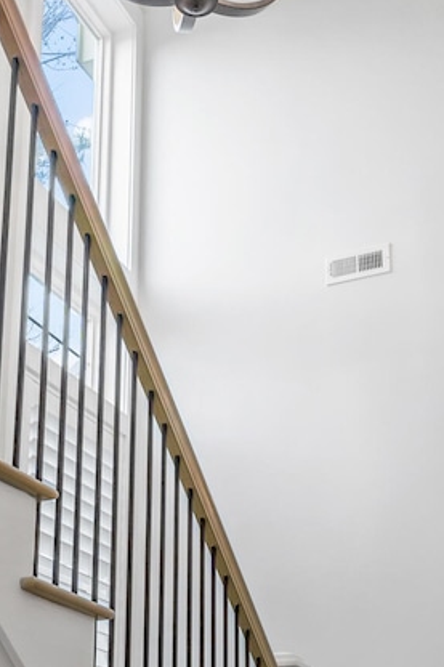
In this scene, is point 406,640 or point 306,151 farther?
point 306,151

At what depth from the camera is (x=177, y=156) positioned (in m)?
5.80

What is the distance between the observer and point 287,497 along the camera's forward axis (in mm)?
4842

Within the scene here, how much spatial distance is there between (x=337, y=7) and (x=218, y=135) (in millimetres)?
807

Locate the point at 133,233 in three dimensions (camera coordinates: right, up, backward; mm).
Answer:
(-422, 479, -5714)

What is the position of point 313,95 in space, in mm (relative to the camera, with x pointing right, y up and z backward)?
(422, 1094, -5500)

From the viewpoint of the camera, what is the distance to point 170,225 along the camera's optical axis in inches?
223

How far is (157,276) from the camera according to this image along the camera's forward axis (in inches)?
221

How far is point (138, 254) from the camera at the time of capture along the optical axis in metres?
5.70

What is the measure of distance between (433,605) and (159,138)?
8.95 feet

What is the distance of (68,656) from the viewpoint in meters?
2.44

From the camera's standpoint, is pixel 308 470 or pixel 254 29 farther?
pixel 254 29

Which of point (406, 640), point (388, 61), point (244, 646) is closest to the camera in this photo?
point (244, 646)

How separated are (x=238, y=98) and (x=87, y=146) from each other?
2.52 feet

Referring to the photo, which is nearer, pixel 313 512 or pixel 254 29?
pixel 313 512

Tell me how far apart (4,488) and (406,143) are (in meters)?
3.27

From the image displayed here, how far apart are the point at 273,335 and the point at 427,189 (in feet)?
2.96

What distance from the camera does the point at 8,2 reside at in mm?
2651

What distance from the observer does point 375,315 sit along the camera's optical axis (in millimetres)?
4945

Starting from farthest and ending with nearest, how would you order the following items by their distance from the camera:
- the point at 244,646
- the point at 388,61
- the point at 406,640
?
the point at 388,61 → the point at 406,640 → the point at 244,646

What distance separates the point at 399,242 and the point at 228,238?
0.87 m

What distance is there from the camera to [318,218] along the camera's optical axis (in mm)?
5266

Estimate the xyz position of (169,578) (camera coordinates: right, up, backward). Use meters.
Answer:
(-0.22, -1.00, -4.79)
